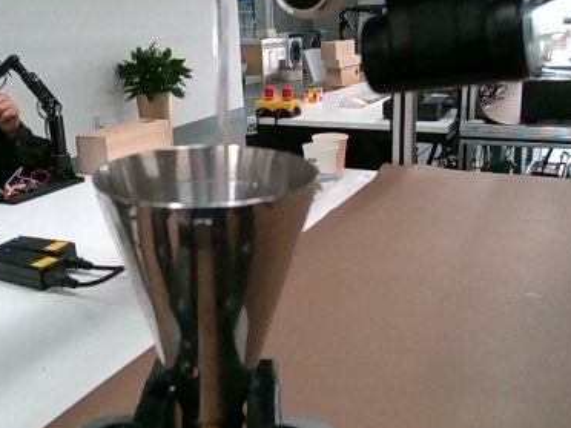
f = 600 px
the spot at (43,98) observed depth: 1.223 m
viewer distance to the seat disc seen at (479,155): no seat disc visible
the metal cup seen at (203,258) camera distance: 0.106 m
